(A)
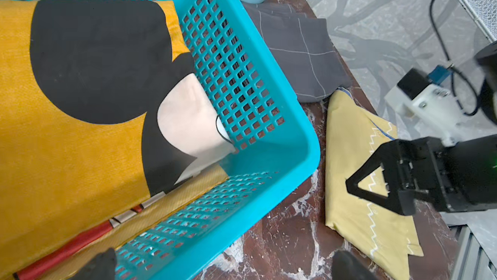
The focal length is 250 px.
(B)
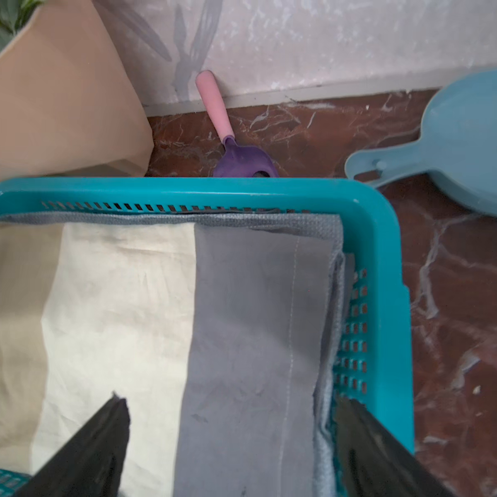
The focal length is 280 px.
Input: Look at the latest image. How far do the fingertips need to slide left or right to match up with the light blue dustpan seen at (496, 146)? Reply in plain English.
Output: The lateral move that lines the hand up with the light blue dustpan seen at (496, 146) is 240 mm right.
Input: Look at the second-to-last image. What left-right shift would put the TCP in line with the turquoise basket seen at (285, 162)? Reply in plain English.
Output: Measured sideways from the fingers, the position of the turquoise basket seen at (285, 162) is 59 mm right.
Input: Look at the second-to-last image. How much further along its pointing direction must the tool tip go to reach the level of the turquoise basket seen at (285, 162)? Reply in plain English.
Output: The forward distance from the fingertips along the gripper's pointing direction to the turquoise basket seen at (285, 162) is 132 mm.
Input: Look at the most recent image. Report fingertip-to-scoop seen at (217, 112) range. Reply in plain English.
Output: The scoop seen at (217, 112) lies roughly 324 mm from the fingertips.
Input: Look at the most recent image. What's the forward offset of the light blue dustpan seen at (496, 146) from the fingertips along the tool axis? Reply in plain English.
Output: Moving straight along its axis, the tool tip reaches the level of the light blue dustpan seen at (496, 146) after 208 mm.
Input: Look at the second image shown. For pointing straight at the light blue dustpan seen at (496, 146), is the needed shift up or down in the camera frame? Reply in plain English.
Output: From the wrist cam's viewpoint, getting the tool on the light blue dustpan seen at (496, 146) means going up.
